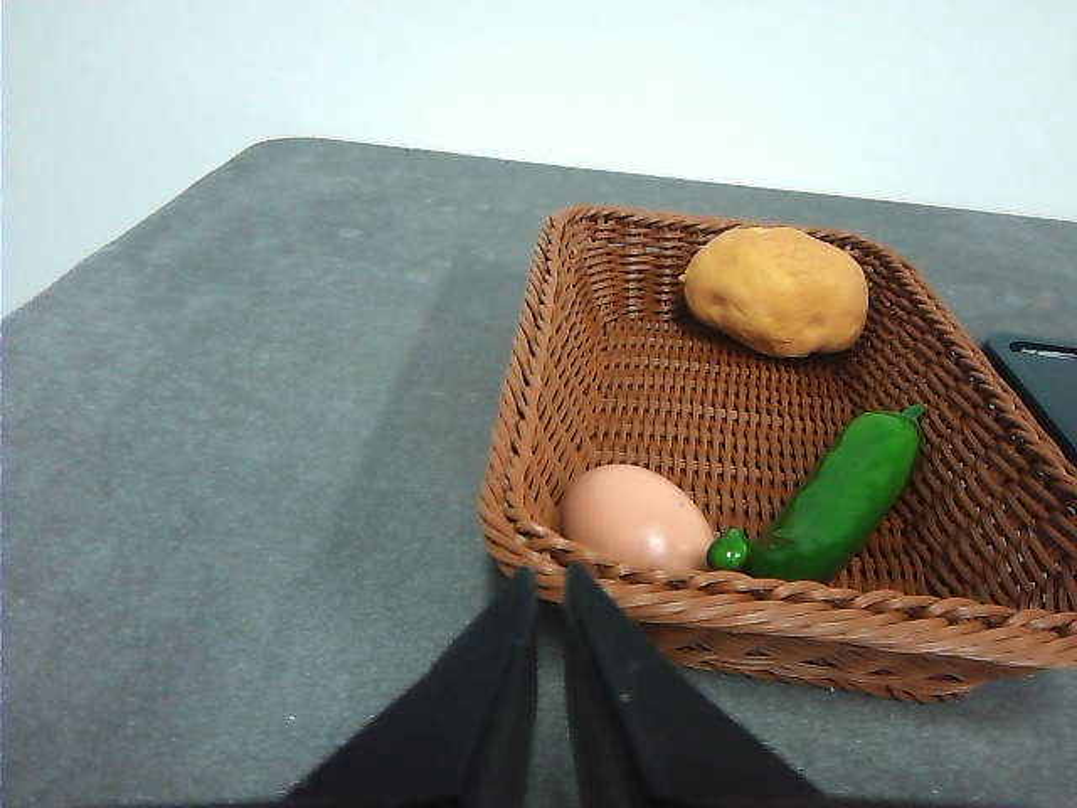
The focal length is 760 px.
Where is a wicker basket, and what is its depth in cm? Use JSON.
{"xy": [556, 388], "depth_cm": 30.1}
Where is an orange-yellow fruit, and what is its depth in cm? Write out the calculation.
Position in the image: (774, 292)
Edge pixels: (698, 250), (861, 331)
Size in pixels = √((861 - 698)² + (331 - 250)²) = 182 px
Physical size ≈ 9.1 cm
Distance from the camera = focal length · physical size / size in pixels = 760 · 9.1 / 182 = 38.0 cm
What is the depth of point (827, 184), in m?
0.710
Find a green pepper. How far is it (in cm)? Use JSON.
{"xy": [833, 495], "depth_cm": 27.5}
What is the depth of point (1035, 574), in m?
0.243
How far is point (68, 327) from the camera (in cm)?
38.7
